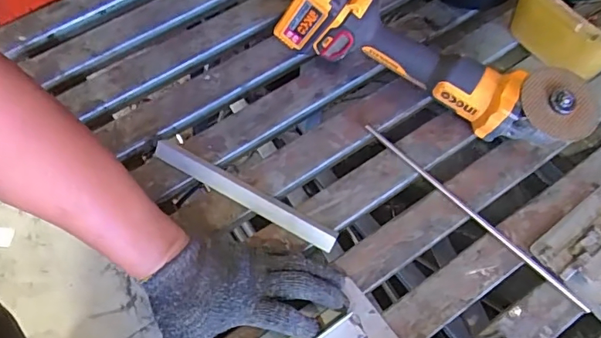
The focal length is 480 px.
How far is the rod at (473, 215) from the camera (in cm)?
54.7
